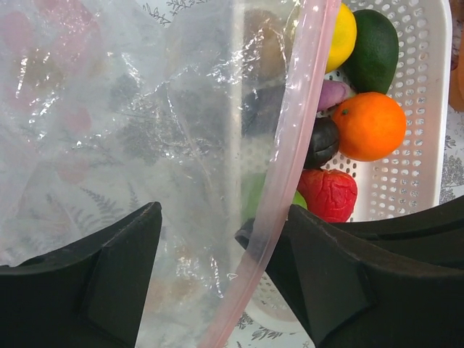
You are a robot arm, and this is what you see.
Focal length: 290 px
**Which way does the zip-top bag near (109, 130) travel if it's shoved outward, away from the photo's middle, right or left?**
left

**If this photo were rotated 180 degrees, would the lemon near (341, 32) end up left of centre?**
yes

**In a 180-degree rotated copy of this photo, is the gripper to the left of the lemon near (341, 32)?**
no

